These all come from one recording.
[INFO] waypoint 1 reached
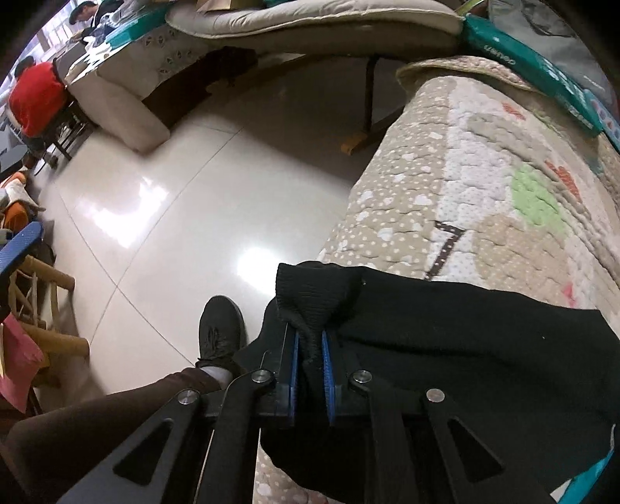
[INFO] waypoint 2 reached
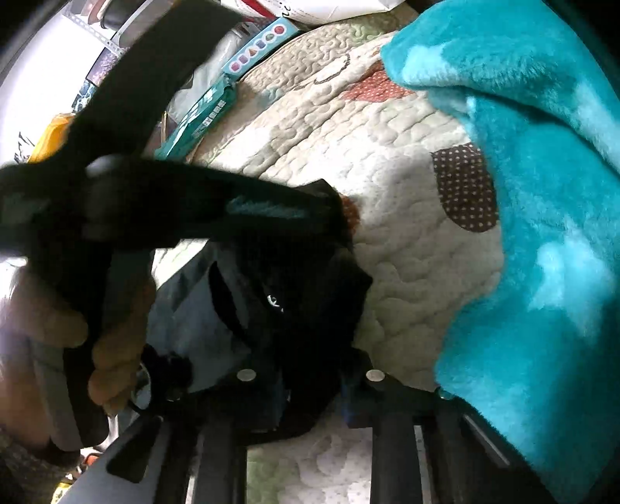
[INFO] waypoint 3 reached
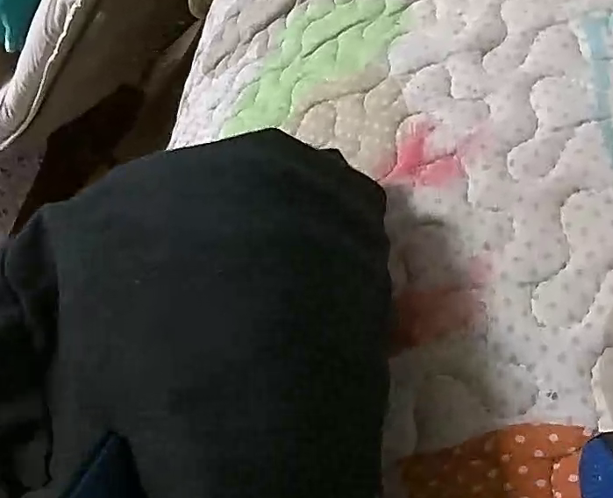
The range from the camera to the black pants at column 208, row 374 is 0.112 metres.
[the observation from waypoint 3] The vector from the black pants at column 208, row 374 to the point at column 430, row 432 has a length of 0.058 metres.
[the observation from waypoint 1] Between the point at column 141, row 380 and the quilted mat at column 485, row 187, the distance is 0.719 metres.
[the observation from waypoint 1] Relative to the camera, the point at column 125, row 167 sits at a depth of 0.669 metres.
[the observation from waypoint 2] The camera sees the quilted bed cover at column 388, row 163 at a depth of 0.160 metres.
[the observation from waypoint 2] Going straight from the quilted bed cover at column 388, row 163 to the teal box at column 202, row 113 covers 0.426 metres.
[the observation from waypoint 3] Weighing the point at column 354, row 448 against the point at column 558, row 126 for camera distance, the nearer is the point at column 354, row 448.
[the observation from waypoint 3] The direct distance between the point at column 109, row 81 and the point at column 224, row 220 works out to 0.523 metres.
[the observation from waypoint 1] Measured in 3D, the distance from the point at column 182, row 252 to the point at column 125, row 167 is 0.548 metres.
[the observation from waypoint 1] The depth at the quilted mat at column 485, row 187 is 0.151 metres.
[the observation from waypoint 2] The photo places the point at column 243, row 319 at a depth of 0.132 metres.
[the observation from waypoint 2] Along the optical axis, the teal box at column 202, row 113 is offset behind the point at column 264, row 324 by 0.257 metres.
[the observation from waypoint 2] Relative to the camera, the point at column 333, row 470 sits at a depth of 0.095 metres.
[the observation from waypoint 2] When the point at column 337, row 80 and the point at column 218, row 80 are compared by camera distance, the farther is the point at column 218, row 80.
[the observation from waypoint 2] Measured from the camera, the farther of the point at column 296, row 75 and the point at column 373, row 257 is the point at column 296, row 75.
